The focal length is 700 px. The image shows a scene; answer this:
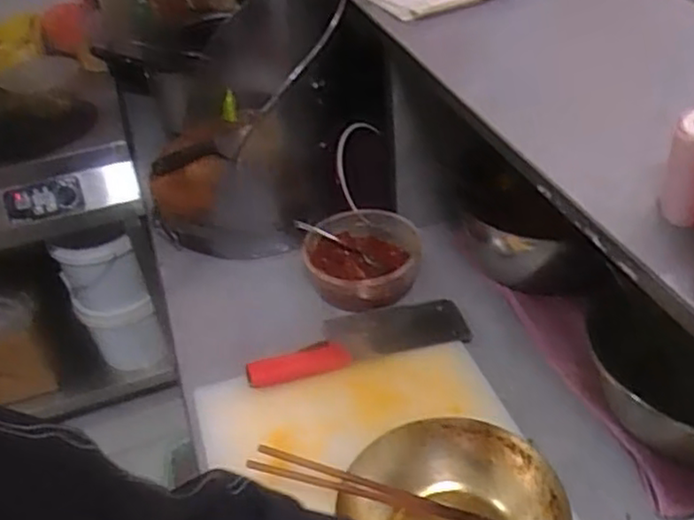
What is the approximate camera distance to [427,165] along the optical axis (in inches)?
40.95

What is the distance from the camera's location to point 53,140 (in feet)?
4.262

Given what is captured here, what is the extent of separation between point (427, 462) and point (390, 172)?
0.493 m

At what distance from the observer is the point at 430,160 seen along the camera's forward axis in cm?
102.8

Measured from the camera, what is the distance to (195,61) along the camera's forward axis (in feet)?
3.698

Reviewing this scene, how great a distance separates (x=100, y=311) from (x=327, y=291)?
0.719 metres

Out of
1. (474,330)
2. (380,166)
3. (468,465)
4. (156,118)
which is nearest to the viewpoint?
(468,465)

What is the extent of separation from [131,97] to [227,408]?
2.298 ft

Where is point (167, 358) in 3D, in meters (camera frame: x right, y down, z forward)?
(-0.404, 0.222, 1.563)

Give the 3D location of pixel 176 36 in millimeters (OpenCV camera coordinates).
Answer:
(-301, -394, 1232)

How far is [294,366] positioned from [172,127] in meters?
0.552

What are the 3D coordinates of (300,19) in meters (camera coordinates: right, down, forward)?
(-0.069, -0.359, 1.041)

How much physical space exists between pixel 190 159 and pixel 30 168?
354mm

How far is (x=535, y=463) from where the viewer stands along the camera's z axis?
2.306ft

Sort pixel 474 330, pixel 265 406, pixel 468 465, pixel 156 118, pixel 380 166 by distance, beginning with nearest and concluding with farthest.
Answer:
pixel 468 465, pixel 265 406, pixel 474 330, pixel 380 166, pixel 156 118

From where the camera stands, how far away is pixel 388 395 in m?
0.828

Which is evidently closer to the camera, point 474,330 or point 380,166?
point 474,330

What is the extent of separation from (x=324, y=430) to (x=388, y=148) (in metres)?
0.462

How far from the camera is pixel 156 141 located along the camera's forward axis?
1.276 m

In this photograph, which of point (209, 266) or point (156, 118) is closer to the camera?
point (209, 266)

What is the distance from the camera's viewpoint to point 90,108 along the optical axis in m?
1.339

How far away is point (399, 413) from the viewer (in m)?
0.815

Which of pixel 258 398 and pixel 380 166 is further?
pixel 380 166
